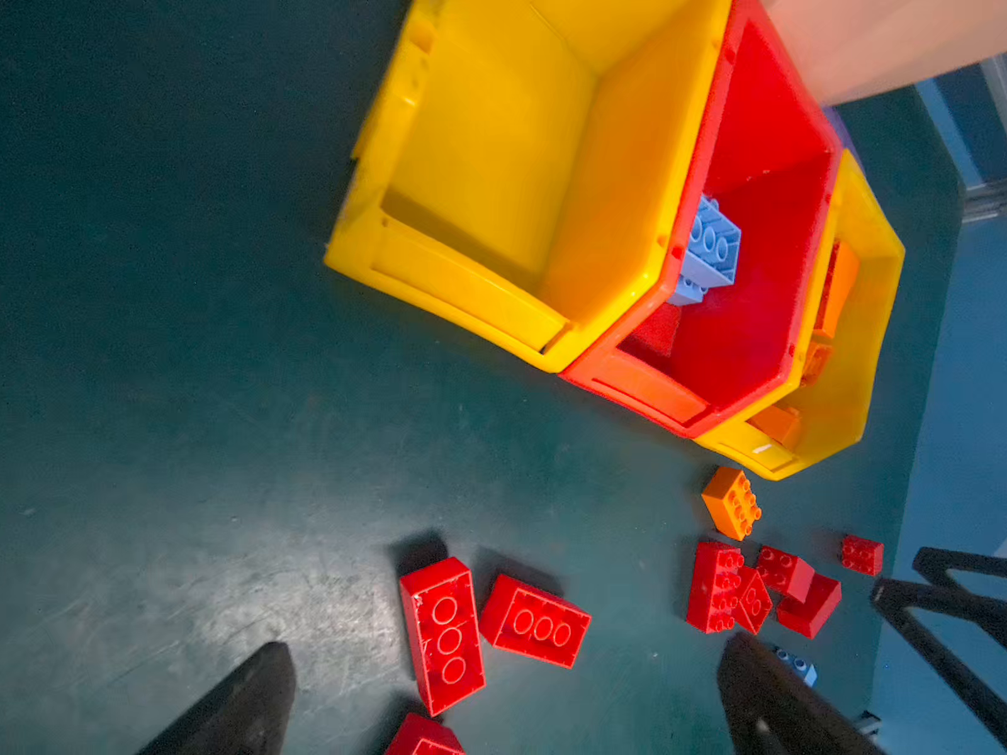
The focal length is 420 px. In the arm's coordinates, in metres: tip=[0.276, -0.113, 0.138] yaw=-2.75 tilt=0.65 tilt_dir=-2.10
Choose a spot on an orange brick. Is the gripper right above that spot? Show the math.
Orange brick: pixel (730, 499)
Where the gripper would land: (357, 497)
Gap right in the image ≈ 0.276 m
Gap up in the image ≈ -0.039 m
Image right, in the arm's axes = (cos(yaw), sin(yaw)) = (cos(-2.75), sin(-2.75)) = (-0.924, -0.382)
Image up, in the arm's axes = (-sin(yaw), cos(yaw)) = (0.382, -0.924)
Move = gap right × image right + gap up × image up = 0.276 × (-0.924, -0.382) + (-0.039) × (0.382, -0.924) = (-0.270, -0.069) m
Goal = tip + move = (0.276, -0.113) + (-0.270, -0.069) = (0.006, -0.182) m
Length of the move = √((-0.270)² + (-0.069)²) = 0.279 m
Lined up (within 0.02 m)? 0.279 ≥ 0.02, so no
